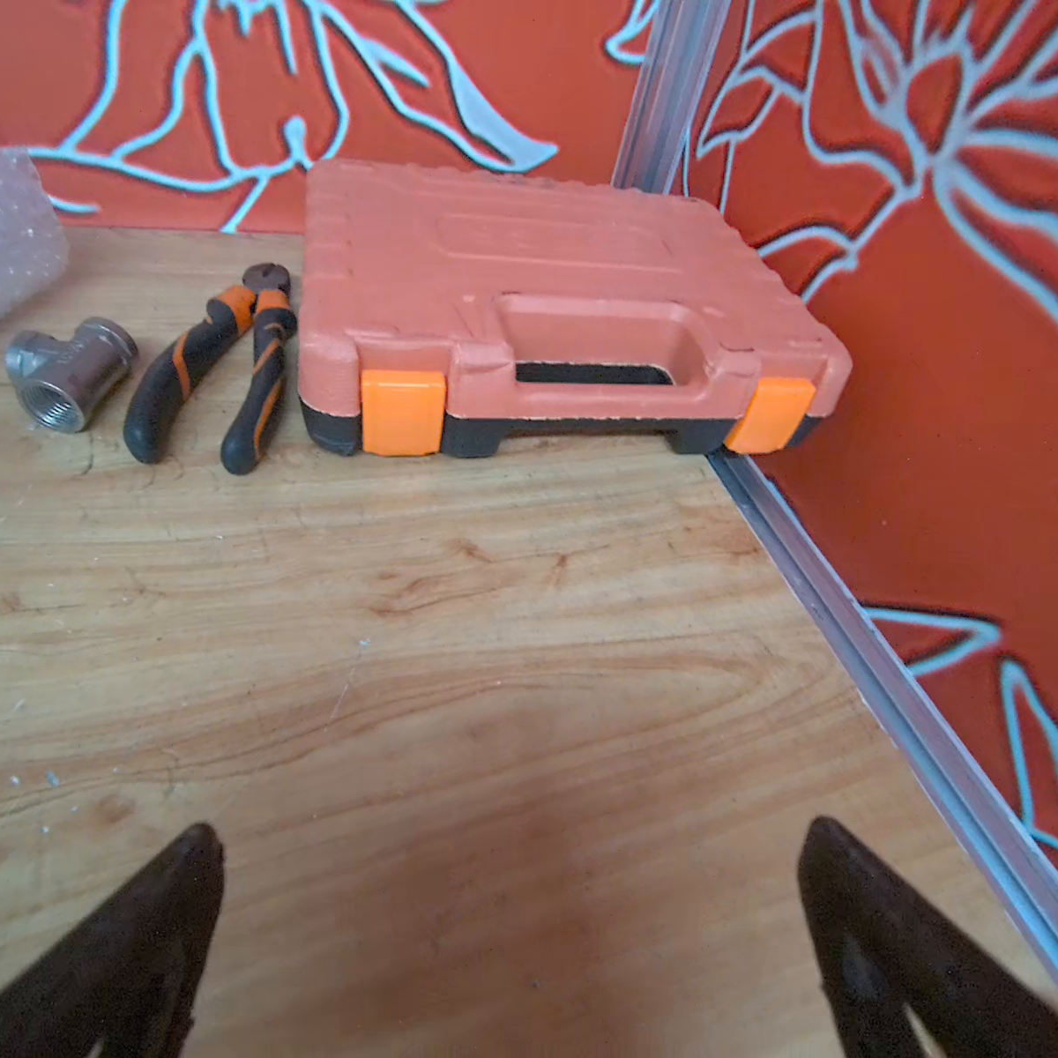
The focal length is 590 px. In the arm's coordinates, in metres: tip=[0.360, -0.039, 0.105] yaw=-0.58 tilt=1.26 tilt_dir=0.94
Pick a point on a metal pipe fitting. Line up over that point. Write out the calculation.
Metal pipe fitting: pixel (70, 367)
Where the gripper would land: (463, 974)
Offset right in the image: about -0.185 m
Offset up in the image: about 0.187 m
Image right, in the arm's axes = (cos(yaw), sin(yaw)) = (cos(-0.58), sin(-0.58)) = (0.836, -0.548)
Image up, in the arm's axes = (-sin(yaw), cos(yaw)) = (0.548, 0.836)
Move = offset right * image right + offset up * image up = -0.185 * (0.836, -0.548) + 0.187 * (0.548, 0.836) = (-0.052, 0.258) m
New position = tip + move = (0.360, -0.039) + (-0.052, 0.258) = (0.308, 0.219) m
Length of the move = sqrt((-0.052)^2 + 0.258^2) = 0.263 m
Already lined up (within 0.02 m)? 0.263 >= 0.02, so no
